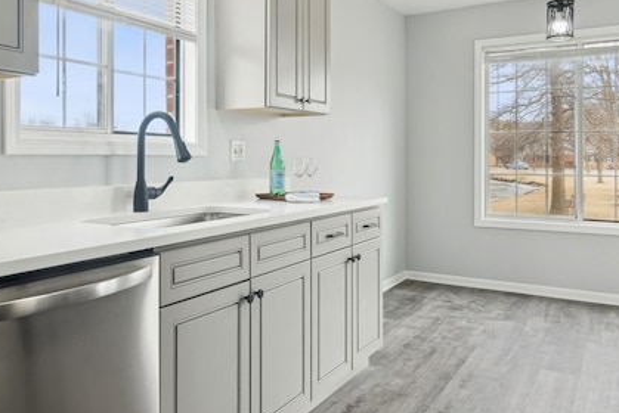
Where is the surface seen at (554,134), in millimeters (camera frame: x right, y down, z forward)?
(2156, -634, 4647)

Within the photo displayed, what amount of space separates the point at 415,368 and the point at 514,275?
6.97ft

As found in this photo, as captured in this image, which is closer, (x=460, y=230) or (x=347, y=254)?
(x=347, y=254)

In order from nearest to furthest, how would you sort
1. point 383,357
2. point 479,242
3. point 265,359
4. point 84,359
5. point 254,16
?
point 84,359
point 265,359
point 254,16
point 383,357
point 479,242

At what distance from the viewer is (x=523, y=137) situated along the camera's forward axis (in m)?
4.80

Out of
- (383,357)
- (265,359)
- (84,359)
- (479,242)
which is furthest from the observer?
(479,242)

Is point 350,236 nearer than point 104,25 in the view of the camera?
No

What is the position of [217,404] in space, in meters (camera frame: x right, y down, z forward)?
(-0.32, 0.69, 1.91)

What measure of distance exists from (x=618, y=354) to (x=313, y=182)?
2.19 m

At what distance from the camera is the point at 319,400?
2.57 meters

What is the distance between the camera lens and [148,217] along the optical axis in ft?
7.33

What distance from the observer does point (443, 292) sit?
4773mm

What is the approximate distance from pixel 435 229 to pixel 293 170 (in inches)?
88.1

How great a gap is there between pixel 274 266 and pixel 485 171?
3335mm

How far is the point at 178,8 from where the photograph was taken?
2.58m

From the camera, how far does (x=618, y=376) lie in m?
3.00

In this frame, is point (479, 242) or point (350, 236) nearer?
point (350, 236)

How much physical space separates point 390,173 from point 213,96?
8.29 ft

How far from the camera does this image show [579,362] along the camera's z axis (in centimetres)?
321

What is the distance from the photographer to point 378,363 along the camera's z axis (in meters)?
3.15

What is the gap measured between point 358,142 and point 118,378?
315cm

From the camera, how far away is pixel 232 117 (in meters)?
2.91

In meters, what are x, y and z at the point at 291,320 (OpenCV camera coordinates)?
(-0.07, 0.48, 2.30)
